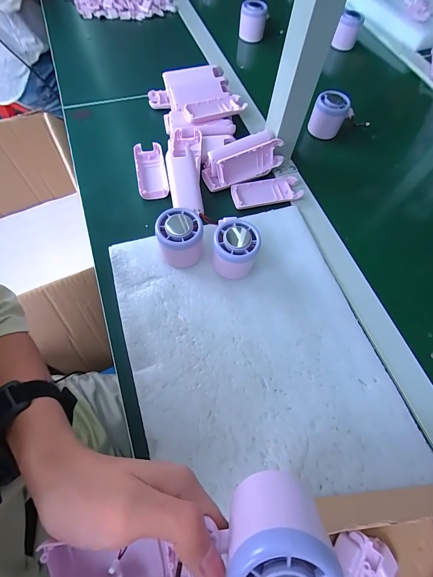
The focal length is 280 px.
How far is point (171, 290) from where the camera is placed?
13.94 inches

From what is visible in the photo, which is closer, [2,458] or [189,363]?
[2,458]

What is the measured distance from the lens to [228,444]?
0.933ft

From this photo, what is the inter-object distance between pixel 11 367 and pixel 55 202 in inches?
26.08

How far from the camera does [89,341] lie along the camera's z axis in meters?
0.516

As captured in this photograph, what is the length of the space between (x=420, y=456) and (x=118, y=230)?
442 mm

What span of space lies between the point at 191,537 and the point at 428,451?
0.283 metres

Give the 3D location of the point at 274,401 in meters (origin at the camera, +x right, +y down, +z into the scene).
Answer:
(0.062, 0.122, 0.308)

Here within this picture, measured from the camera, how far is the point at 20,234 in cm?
80.0

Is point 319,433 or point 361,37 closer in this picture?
point 319,433

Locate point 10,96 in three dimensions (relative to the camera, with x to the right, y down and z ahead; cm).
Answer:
(-64.2, -59.8, 88.6)

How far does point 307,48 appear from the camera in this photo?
0.328 meters

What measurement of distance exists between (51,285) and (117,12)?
2.210 ft

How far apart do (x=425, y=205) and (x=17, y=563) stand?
947 millimetres

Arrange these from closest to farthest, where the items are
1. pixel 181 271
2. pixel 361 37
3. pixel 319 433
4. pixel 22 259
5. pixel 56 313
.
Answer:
pixel 319 433, pixel 181 271, pixel 56 313, pixel 361 37, pixel 22 259

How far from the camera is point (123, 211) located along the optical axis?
0.415 metres

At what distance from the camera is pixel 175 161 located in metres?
0.416

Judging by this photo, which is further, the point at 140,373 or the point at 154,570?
the point at 140,373

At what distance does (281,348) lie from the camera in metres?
0.332

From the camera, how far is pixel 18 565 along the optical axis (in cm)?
24.9

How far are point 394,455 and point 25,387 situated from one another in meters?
0.353

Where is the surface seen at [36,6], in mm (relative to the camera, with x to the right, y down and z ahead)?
(-498, -780, 786)

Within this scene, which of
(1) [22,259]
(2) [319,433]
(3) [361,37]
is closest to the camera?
(2) [319,433]
